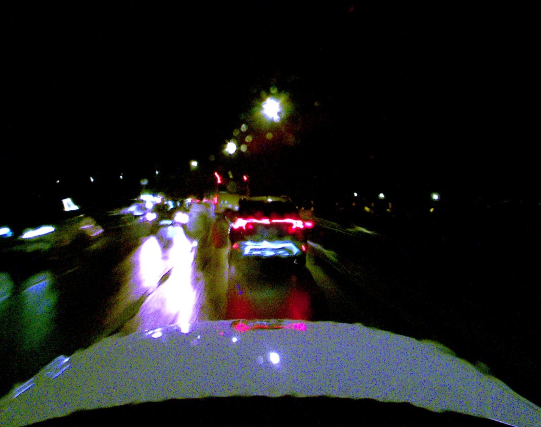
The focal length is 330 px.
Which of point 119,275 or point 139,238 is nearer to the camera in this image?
point 119,275

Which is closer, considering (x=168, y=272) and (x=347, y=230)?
(x=168, y=272)

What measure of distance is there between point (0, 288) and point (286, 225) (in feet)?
23.0

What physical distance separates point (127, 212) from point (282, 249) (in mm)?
20541

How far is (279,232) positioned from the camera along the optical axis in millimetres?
6477

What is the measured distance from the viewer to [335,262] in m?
7.64

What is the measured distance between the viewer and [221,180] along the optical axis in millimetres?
22430

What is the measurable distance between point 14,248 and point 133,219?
1441cm

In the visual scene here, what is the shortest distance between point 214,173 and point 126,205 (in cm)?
1868

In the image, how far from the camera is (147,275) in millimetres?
6383

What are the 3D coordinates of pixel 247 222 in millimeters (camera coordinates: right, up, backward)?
(-456, -179, -6434)

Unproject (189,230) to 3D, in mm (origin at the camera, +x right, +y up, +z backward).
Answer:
(-3588, -755, -14649)

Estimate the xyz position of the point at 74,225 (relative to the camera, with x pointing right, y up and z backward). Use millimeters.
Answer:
(-5528, -347, -9080)

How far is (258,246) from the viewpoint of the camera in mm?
6375

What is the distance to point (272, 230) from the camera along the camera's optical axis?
21.2ft

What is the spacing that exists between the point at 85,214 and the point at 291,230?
674 cm

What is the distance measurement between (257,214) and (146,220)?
10.2m

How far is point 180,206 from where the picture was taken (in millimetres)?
17174

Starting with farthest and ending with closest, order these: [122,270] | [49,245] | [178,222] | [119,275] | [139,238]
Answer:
[178,222]
[139,238]
[49,245]
[122,270]
[119,275]

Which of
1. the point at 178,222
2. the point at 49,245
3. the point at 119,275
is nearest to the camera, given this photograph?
the point at 119,275

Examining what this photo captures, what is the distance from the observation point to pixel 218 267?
7.04 m

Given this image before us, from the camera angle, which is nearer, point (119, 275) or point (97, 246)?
point (119, 275)

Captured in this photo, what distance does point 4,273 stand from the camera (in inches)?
311
